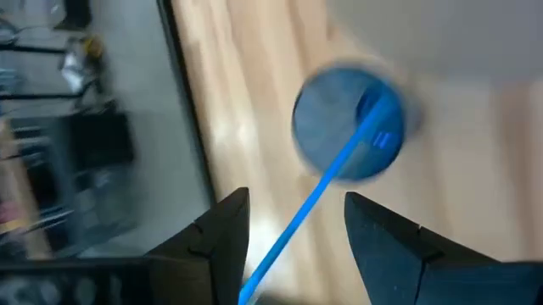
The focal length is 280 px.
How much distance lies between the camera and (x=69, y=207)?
242.2 centimetres

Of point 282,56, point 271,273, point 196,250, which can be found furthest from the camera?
point 271,273

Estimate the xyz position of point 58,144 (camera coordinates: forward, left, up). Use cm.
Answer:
(220.1, 174.2, 8.4)

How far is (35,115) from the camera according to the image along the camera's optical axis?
2.541 m

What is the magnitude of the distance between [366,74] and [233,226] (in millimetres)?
178

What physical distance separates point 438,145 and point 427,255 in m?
0.265

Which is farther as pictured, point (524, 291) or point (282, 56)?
point (282, 56)

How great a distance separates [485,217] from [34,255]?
9.760 ft

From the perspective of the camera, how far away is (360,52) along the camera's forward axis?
1.040 feet

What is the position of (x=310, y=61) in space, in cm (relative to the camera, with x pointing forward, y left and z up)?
(35.8, -4.7, 12.2)

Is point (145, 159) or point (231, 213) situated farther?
point (145, 159)

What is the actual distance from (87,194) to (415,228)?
3.296m

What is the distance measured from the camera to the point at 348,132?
237mm

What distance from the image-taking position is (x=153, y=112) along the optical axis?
89.40 inches

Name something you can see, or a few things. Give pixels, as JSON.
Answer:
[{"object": "utensil", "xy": [322, 183]}]

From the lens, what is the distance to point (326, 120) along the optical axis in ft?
0.810

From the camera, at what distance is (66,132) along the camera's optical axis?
2228mm

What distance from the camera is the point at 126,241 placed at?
3005mm
